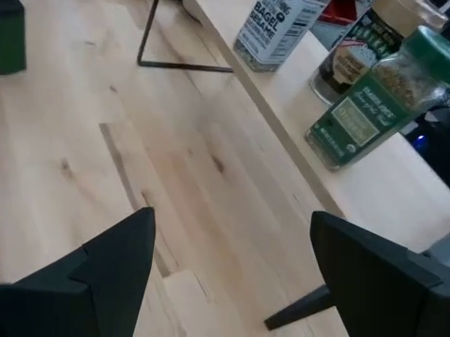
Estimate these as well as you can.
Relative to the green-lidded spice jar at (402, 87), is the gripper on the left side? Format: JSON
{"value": true}
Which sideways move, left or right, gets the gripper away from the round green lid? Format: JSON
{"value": "left"}
